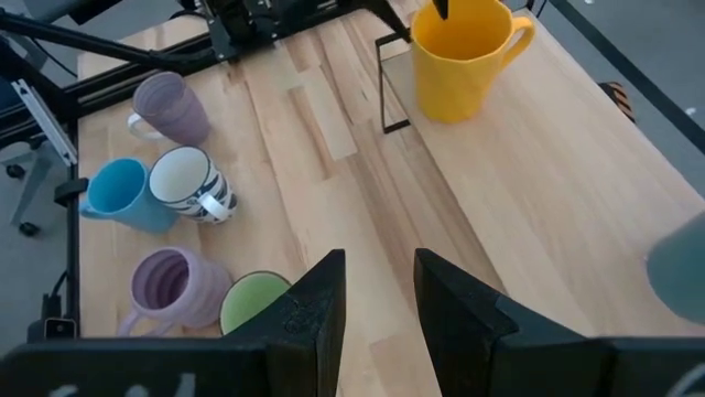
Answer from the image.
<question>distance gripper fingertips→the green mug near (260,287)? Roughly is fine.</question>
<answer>33 cm.</answer>
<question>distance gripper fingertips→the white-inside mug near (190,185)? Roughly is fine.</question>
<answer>41 cm.</answer>
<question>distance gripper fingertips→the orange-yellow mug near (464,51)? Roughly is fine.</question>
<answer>33 cm.</answer>
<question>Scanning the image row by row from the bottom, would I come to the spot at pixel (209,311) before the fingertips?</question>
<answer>Yes.</answer>
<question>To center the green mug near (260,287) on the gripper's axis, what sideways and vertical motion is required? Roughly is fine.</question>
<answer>Left 11 cm and down 18 cm.</answer>
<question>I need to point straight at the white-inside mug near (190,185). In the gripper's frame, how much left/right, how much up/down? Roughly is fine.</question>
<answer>Left 21 cm and down 9 cm.</answer>
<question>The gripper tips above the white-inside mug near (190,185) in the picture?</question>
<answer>No.</answer>
